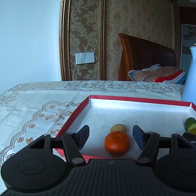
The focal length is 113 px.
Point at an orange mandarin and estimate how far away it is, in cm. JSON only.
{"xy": [117, 142], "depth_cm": 16.7}
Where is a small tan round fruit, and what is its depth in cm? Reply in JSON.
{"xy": [118, 128], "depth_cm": 20.5}
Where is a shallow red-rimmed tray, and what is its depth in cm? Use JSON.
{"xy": [139, 100], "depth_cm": 30.7}
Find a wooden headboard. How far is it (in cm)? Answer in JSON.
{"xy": [142, 55], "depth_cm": 127.6}
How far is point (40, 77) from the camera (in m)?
0.731
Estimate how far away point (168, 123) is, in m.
0.252
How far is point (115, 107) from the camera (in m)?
0.316
